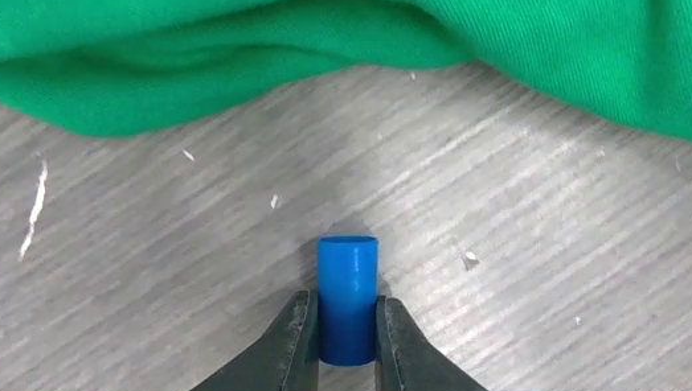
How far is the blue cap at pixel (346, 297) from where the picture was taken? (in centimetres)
13.7 centimetres

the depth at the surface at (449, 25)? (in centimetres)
10.9 centimetres

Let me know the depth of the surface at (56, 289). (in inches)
5.8 inches

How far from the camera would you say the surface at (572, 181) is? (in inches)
6.0 inches

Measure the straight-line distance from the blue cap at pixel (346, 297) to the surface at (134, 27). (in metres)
0.075 metres

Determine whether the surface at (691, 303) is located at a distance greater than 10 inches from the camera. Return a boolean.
false

